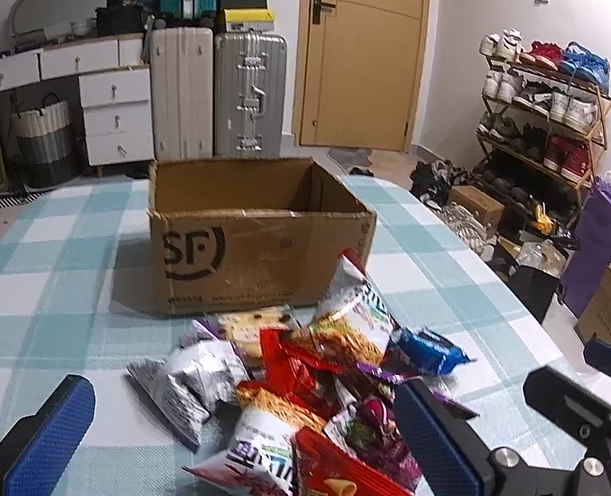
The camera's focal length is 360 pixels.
From the viewpoint of this photo, the surface at (220, 236) is 285 mm away.
From the viewpoint of this photo, the surface at (427, 196) is 1713 mm away.
From the viewpoint of this photo, the surface at (224, 74) is 1542 mm away.
